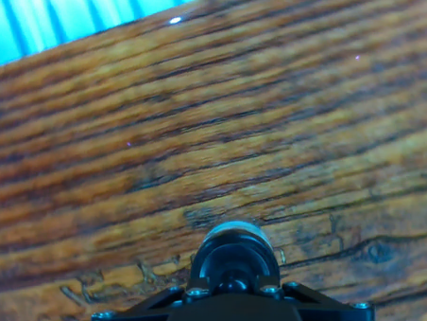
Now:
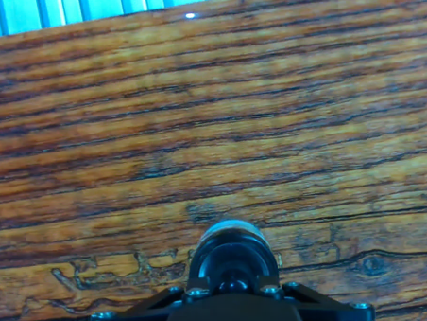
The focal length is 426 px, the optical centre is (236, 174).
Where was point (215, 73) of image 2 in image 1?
[195, 77]
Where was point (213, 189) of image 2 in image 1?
[208, 193]
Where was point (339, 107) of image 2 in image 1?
[325, 95]
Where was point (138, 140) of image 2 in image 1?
[128, 153]
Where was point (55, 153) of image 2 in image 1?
[50, 176]
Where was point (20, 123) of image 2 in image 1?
[13, 150]
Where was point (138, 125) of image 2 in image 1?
[126, 138]
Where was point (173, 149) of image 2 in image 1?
[163, 157]
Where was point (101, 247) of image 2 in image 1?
[105, 261]
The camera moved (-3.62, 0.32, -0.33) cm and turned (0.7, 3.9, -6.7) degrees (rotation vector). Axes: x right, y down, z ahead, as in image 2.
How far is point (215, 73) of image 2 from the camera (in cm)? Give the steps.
Same point in image 1: (195, 77)
Lens distortion: small
With the camera's turn undone = (195, 77) rotated by (-0.7, -3.9, 6.7) degrees = (177, 76)
Parallax in x = 177 − 215 = -38 px
Pixels from centre = 177 − 236 = -59 px
Depth = (focal length × move right − pixels from centre × move ahead) ÷ parallax = (426 × (-3.62) − (-59) × (-0.33)) ÷ (-38) = (-1542.12 − 19.47) ÷ (-38) = -1561.59 ÷ (-38) = 41.1 cm
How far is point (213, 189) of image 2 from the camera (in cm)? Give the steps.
Same point in image 1: (208, 193)
Lens distortion: small
With the camera's turn undone = (208, 193) rotated by (-0.7, -3.9, 6.7) degrees = (176, 193)
Parallax in x = 176 − 213 = -37 px
Pixels from centre = 176 − 236 = -60 px
Depth = (focal length × move right − pixels from centre × move ahead) ÷ parallax = (426 × (-3.62) − (-60) × (-0.33)) ÷ (-37) = (-1542.12 − 19.8) ÷ (-37) = -1561.92 ÷ (-37) = 42.2 cm
